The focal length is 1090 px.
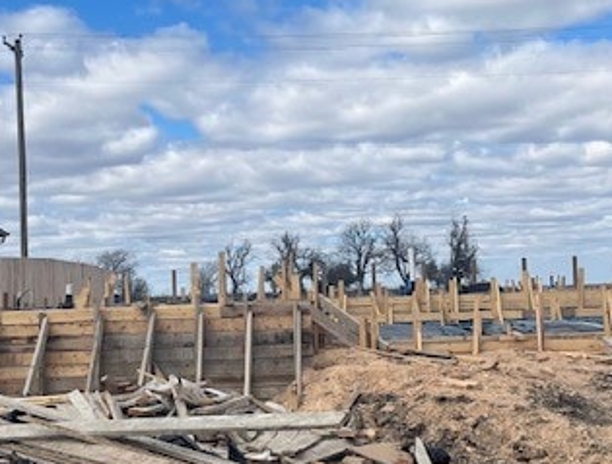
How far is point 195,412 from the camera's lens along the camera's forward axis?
11.4m

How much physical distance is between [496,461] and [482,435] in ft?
1.35

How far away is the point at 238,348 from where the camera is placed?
534 inches

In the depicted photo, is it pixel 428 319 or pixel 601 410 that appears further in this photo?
pixel 428 319

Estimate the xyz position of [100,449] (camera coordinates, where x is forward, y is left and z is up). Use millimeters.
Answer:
(9301, 1742, -1831)

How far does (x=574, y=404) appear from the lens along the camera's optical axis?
36.3 feet

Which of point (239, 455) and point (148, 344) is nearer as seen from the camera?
point (239, 455)

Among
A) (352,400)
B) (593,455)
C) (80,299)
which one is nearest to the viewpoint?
(593,455)

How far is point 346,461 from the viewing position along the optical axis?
10437mm

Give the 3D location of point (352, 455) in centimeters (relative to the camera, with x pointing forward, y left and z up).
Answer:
(1054, -43, -210)

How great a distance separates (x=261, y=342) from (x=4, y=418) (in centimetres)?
376

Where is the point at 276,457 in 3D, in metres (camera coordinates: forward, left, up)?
(10.38, 0.28, -2.09)

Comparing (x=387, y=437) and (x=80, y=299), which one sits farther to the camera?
(x=80, y=299)

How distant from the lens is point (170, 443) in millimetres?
9699

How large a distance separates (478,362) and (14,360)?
18.4 ft

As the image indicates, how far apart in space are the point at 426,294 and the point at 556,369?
537cm

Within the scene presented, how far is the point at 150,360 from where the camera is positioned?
1339 centimetres

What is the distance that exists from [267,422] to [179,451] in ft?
3.09

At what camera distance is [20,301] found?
20764 mm

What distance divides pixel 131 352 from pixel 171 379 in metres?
1.48

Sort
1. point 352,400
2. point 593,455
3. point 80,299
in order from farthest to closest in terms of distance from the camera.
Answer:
point 80,299
point 352,400
point 593,455

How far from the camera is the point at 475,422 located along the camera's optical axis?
10710 mm

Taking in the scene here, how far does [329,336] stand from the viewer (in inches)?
545
